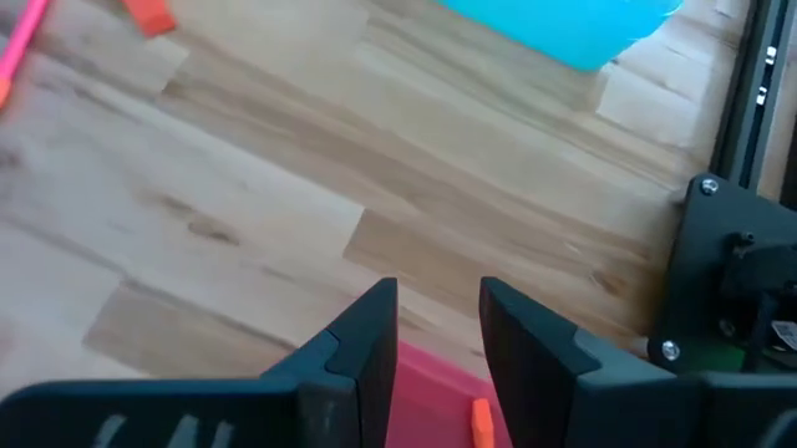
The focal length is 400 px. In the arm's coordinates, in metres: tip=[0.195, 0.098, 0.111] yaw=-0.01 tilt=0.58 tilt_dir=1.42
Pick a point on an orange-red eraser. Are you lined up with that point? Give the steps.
Orange-red eraser: at (153, 18)
Going straight down, the gripper lands at: (404, 303)
Offset right in the image ≈ -0.162 m
Offset up in the image ≈ 0.175 m
Image right, in the arm's axes = (cos(yaw), sin(yaw)) = (cos(-0.01), sin(-0.01)) = (1.000, -0.010)
Image up, in the arm's axes = (-sin(yaw), cos(yaw)) = (0.010, 1.000)
Move = offset right × image right + offset up × image up = -0.162 × (1.000, -0.010) + 0.175 × (0.010, 1.000) = (-0.160, 0.177) m
New position = tip + move = (0.195, 0.098) + (-0.160, 0.177) = (0.035, 0.275) m
Distance to move = √((-0.160)² + 0.177²) = 0.239 m
Lined up (within 0.02 m)? 0.239 ≥ 0.02, so no
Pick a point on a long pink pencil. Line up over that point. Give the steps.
Long pink pencil: at (13, 56)
Going straight down, the gripper lands at: (404, 303)
Offset right in the image ≈ -0.233 m
Offset up in the image ≈ 0.141 m
Image right, in the arm's axes = (cos(yaw), sin(yaw)) = (cos(-0.01), sin(-0.01)) = (1.000, -0.010)
Image up, in the arm's axes = (-sin(yaw), cos(yaw)) = (0.010, 1.000)
Move = offset right × image right + offset up × image up = -0.233 × (1.000, -0.010) + 0.141 × (0.010, 1.000) = (-0.232, 0.143) m
New position = tip + move = (0.195, 0.098) + (-0.232, 0.143) = (-0.037, 0.241) m
Distance to move = √((-0.232)² + 0.143²) = 0.273 m
Lined up before the move (within 0.02 m)? 0.273 ≥ 0.02, so no
